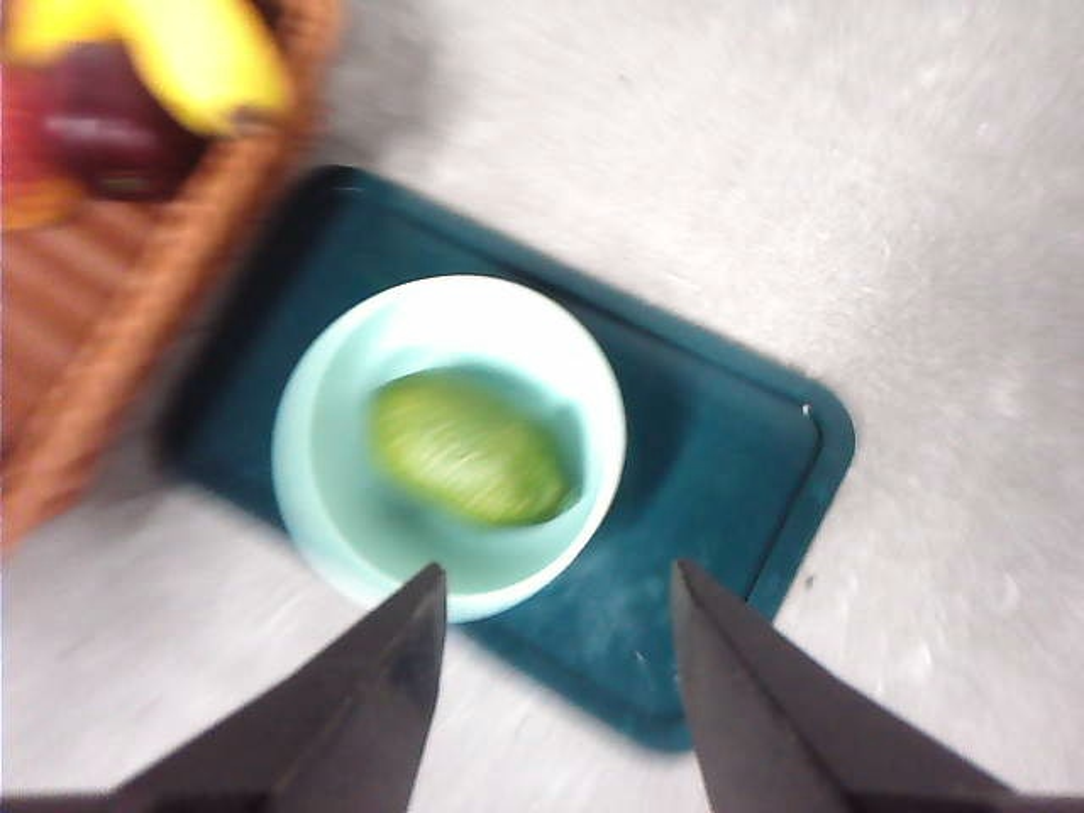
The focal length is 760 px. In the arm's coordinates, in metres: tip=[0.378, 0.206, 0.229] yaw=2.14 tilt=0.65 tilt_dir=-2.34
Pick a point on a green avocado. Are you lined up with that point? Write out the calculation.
Green avocado: at (470, 447)
Going straight down, the gripper lands at: (635, 598)
Error right in the image ≈ -0.055 m
Error up in the image ≈ 0.052 m
Image right, in the arm's axes = (cos(yaw), sin(yaw)) = (cos(2.14), sin(2.14)) = (-0.539, 0.842)
Image up, in the arm's axes = (-sin(yaw), cos(yaw)) = (-0.842, -0.539)
Move = error right * image right + error up * image up = -0.055 * (-0.539, 0.842) + 0.052 * (-0.842, -0.539) = (-0.014, -0.074) m
New position = tip + move = (0.378, 0.206) + (-0.014, -0.074) = (0.364, 0.132) m
Distance to move = sqrt((-0.014)^2 + (-0.074)^2) = 0.075 m
Lined up (within 0.02 m)? 0.075 >= 0.02, so no
